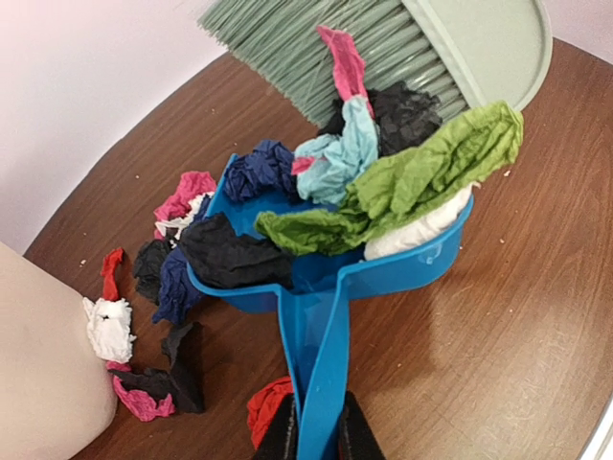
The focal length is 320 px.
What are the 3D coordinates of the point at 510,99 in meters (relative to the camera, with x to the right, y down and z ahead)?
(0.086, -0.061, 0.114)

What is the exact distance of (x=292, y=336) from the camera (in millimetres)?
93

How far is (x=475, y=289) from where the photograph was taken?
23.2 centimetres

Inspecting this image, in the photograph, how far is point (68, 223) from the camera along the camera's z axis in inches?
15.79

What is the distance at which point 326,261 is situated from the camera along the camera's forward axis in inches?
4.59

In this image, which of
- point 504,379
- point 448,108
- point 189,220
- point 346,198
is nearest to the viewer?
point 346,198

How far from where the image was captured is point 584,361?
0.180 metres

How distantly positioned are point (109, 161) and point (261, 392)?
446 millimetres

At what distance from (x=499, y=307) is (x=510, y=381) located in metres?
0.059

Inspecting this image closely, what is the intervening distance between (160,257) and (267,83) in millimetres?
293

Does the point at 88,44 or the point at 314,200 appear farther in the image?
the point at 88,44

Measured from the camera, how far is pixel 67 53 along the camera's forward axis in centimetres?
33.7

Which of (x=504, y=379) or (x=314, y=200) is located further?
(x=504, y=379)

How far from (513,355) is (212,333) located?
9.81 inches

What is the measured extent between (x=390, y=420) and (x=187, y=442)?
0.554ft

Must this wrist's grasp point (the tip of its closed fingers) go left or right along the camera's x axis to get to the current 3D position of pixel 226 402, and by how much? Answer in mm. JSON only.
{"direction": "left", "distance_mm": 73}

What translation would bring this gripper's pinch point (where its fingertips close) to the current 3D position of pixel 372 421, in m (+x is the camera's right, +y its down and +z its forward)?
(0.040, 0.078, 0.113)

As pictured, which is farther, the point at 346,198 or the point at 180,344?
the point at 180,344

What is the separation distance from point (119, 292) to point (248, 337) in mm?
174

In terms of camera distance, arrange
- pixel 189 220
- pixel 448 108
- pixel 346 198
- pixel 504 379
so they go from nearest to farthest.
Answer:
pixel 346 198 → pixel 448 108 → pixel 504 379 → pixel 189 220

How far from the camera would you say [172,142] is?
1.362 ft

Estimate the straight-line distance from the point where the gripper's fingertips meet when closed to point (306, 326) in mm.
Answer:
27

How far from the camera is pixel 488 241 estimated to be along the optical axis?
0.814ft

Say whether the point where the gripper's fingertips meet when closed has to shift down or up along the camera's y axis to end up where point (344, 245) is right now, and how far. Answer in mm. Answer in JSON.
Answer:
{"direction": "up", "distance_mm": 51}

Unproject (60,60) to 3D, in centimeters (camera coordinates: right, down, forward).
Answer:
(-39.0, -27.4, 33.6)

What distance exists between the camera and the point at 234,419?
0.226m

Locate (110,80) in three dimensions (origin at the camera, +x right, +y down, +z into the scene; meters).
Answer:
(-0.338, -0.263, 0.417)
